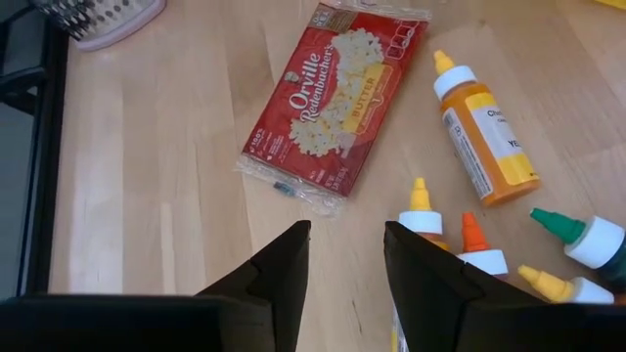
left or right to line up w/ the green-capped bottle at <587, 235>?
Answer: Right.
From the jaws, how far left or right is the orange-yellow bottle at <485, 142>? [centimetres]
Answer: 9.5 cm to the right.
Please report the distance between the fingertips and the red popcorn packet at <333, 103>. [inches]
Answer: 6.9 in.
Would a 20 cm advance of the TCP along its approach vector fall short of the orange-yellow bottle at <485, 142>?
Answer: No.
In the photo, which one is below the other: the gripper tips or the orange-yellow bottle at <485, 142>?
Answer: The gripper tips.
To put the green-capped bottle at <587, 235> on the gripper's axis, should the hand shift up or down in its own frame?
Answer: Down.
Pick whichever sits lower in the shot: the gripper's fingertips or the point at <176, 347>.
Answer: The point at <176, 347>.
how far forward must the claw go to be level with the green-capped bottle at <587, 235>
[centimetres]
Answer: 5.5 cm.
